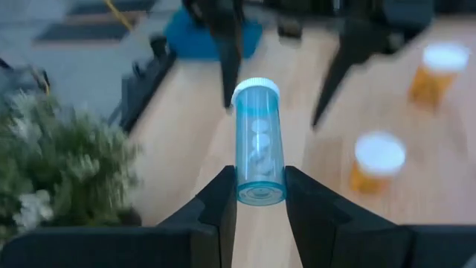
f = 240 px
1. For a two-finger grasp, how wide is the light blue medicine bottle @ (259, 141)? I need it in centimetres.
2.2 centimetres
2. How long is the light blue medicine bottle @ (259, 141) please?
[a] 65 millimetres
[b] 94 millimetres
a
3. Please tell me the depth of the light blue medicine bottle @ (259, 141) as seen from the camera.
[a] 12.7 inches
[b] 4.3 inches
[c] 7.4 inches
b
